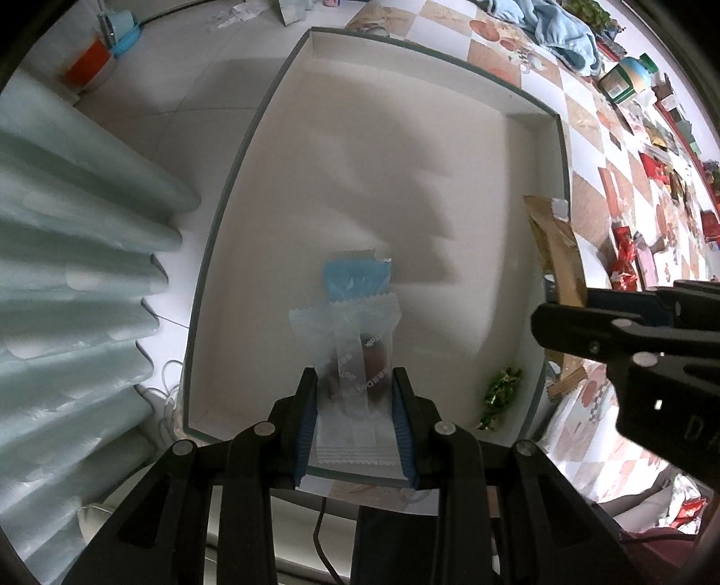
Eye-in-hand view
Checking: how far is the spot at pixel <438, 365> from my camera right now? About 0.171 m.
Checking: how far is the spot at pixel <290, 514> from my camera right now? About 0.625 m.
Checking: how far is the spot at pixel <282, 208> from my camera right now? About 0.164 m.
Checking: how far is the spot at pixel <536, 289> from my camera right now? About 0.171 m.
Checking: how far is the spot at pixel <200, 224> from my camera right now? About 0.741 m.
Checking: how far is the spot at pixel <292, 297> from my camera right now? About 0.166 m.
